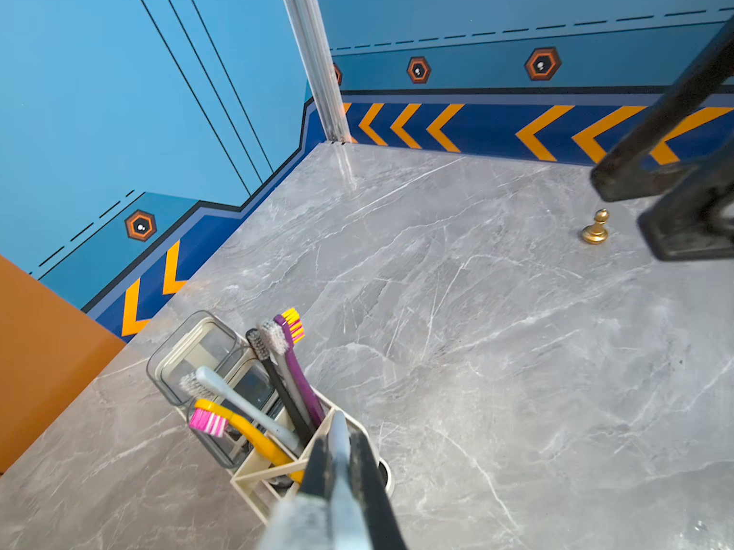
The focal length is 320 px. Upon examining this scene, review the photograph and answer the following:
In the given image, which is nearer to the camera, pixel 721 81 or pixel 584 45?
pixel 721 81

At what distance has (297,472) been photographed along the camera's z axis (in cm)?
21.9

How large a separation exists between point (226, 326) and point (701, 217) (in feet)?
1.084

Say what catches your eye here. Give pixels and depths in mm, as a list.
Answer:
- small gold pawn [596,228]: 405 mm

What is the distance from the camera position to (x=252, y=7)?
0.532m

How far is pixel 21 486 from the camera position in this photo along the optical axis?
1.212 ft

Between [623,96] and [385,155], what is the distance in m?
0.358

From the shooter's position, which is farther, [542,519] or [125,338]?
[125,338]

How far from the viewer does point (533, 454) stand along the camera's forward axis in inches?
11.64

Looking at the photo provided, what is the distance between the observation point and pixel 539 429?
0.306m

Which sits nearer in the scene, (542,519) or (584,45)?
(542,519)

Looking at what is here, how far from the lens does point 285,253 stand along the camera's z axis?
522mm

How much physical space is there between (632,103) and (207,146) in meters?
0.641

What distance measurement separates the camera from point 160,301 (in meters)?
0.527

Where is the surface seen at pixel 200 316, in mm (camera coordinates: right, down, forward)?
(-178, 41, 334)

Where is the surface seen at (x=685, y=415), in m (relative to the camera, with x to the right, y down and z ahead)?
(0.263, 0.109, 0.293)

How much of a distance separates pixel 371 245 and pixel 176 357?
29.3 centimetres

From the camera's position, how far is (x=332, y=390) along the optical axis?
0.366 metres
